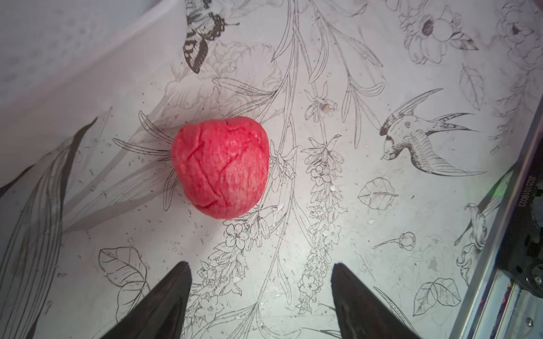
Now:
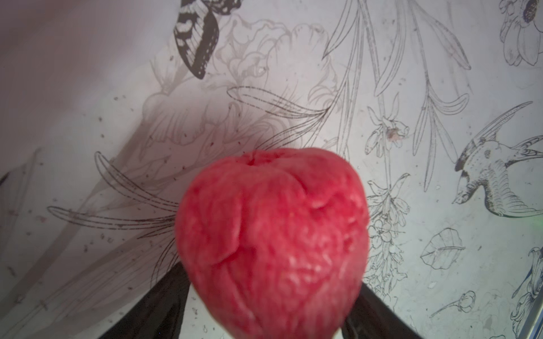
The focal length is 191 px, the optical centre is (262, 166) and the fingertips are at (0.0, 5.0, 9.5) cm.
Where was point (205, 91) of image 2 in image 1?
[199, 80]
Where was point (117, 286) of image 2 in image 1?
[144, 188]
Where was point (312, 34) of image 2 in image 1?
[264, 48]
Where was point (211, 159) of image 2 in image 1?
[202, 117]
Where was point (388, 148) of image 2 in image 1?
[322, 116]
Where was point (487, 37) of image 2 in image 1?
[394, 46]
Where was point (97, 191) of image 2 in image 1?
[138, 131]
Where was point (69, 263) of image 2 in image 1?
[120, 171]
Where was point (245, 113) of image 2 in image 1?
[223, 92]
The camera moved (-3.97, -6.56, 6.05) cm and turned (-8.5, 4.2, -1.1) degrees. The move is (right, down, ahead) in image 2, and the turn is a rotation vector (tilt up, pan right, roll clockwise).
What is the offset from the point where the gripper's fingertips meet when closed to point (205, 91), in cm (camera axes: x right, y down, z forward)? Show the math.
Match in image 1: (199, 80)
Lens distortion: small, but non-square pixels can throw off triangulation
Depth ≈ 10.2 cm
Right of the camera ≈ -3.1 cm
Down from the camera ≈ -3.8 cm
From the fingertips = (right, down, depth) − fingertips = (-3.1, -3.8, 10.2) − (0.0, 5.0, 9.5) = (-3.1, -8.8, 0.7) cm
Between the fingers? no
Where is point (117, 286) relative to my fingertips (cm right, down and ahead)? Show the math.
Match in image 1: (144, 188)
Lens distortion: small
Without the rotation = (144, 188) rotated by (8.5, -4.2, 1.1) degrees = (124, 157)
Parallax in y = 157 − 286 = -129 px
Pixels from centre = 157 − 166 = -9 px
Depth = (focal length × move down − pixels from centre × move ahead) ÷ parallax = (191 × (-6.56) − (-9) × 6.05) ÷ (-129) = (-1252.96 − (-54.45)) ÷ (-129) = -1198.51 ÷ (-129) = 9.3 cm
Right of the camera ≈ -7.1 cm
Down from the camera ≈ 5.5 cm
From the fingertips = (right, down, depth) − fingertips = (-7.1, 5.5, 9.3) − (0.0, 5.0, 9.5) = (-7.1, 0.5, -0.2) cm
Between the fingers? no
